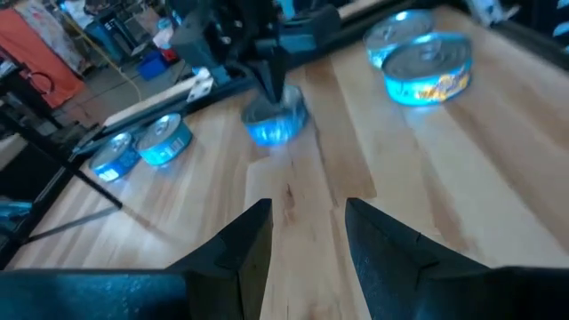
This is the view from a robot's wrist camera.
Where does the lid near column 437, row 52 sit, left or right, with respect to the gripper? Right!
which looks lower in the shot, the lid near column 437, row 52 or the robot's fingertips The robot's fingertips.
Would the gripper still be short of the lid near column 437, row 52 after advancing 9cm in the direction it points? Yes.
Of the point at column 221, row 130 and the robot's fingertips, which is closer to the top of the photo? The point at column 221, row 130.
